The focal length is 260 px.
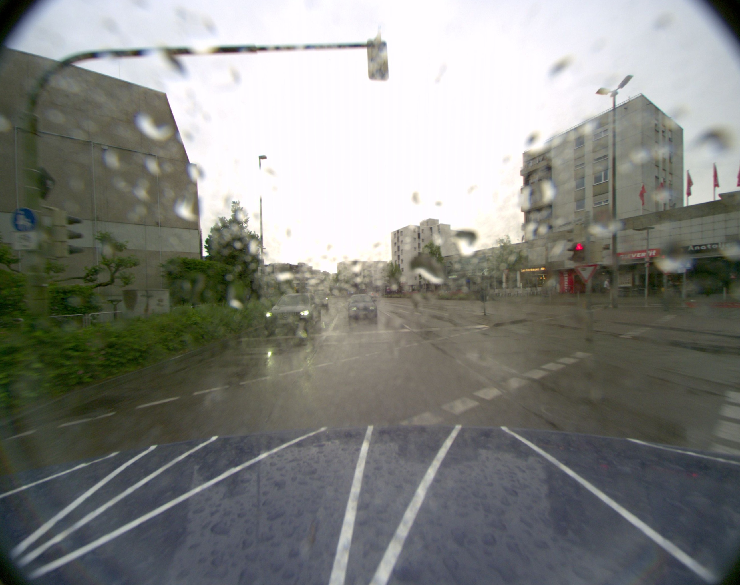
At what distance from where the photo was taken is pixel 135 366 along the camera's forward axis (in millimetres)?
5504

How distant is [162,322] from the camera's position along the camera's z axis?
7.17 meters

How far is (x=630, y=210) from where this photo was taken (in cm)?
3198

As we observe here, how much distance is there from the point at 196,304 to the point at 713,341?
886 inches

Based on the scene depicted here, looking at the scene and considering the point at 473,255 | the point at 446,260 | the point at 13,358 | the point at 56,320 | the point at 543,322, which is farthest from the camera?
the point at 446,260

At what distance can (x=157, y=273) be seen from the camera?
17.4 metres

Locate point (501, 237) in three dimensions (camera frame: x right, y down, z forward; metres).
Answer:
(18.88, -8.41, 37.84)

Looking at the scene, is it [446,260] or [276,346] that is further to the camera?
[446,260]

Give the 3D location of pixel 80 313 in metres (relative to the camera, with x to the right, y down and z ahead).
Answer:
(-10.33, 0.63, 9.25)

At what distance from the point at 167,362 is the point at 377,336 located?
6225 millimetres

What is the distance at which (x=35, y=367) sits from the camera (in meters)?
4.01

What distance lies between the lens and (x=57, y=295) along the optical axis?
872 centimetres

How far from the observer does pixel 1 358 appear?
12.1 ft

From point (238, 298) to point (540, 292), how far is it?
35910 millimetres

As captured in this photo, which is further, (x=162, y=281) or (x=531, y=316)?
(x=162, y=281)

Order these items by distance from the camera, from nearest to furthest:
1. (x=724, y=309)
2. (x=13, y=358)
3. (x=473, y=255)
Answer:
(x=13, y=358) → (x=724, y=309) → (x=473, y=255)

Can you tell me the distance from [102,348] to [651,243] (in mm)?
38015

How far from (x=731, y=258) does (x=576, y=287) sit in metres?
11.3

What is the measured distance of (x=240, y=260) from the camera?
2856cm

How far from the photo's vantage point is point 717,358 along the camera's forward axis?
2149 cm

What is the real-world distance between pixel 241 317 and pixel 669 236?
3577 centimetres

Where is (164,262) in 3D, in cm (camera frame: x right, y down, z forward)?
(-1404, -227, 1764)
